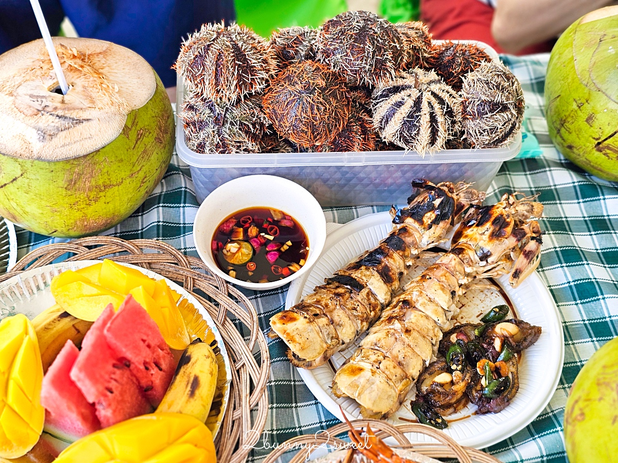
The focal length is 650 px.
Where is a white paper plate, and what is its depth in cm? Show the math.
Position in the image: (522, 303)
Edges: (300, 278), (552, 390)
Apparent size = √((552 - 300)² + (390 - 278)²) = 276 px
True size ≈ 23.3 cm
Depth = focal length · true size / apparent size = 650 · 23.3 / 276 = 54.9 cm
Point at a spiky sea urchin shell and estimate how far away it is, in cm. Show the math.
Position in the image: (225, 62)
Edges: (175, 62), (274, 64)
Apparent size = √((274 - 175)² + (64 - 62)²) = 99 px
True size ≈ 8.5 cm
Depth = focal length · true size / apparent size = 650 · 8.5 / 99 = 55.8 cm
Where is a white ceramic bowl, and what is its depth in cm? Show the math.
Position in the image: (259, 198)
Edges: (193, 223), (323, 216)
Apparent size = √((323 - 193)² + (223 - 216)²) = 130 px
True size ≈ 11.7 cm
Depth = focal length · true size / apparent size = 650 · 11.7 / 130 = 58.5 cm
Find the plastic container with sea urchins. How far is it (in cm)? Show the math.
Position in the image: (346, 166)
Edges: (181, 159), (517, 151)
Apparent size = √((517 - 181)² + (159 - 151)²) = 336 px
True size ≈ 31.1 cm
Depth = focal length · true size / apparent size = 650 · 31.1 / 336 = 60.2 cm
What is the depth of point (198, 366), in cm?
47.5
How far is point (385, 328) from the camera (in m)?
0.542
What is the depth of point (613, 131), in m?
0.616
